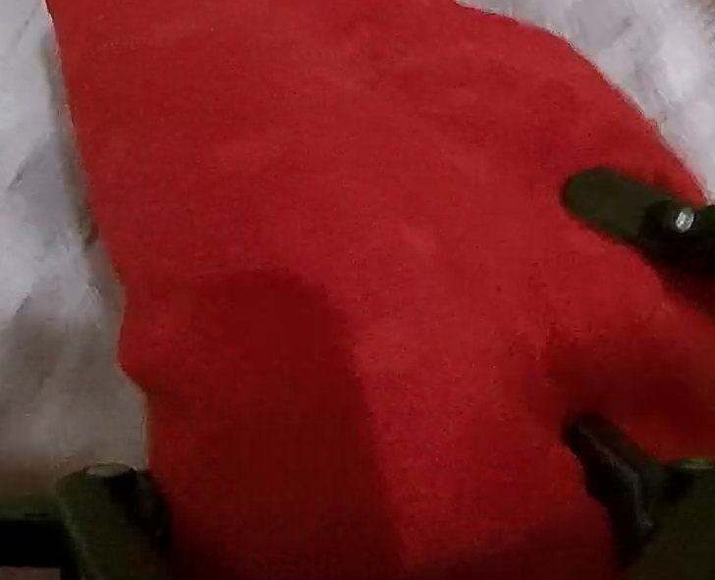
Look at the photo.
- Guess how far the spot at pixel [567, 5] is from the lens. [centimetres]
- 50.1 cm
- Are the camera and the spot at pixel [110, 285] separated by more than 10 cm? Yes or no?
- yes
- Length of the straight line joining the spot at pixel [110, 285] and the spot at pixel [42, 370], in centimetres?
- 4.0 cm
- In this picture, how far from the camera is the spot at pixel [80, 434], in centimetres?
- 19.1 cm
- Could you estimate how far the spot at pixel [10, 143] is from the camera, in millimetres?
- 250 mm
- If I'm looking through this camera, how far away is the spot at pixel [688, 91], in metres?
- 0.500 m
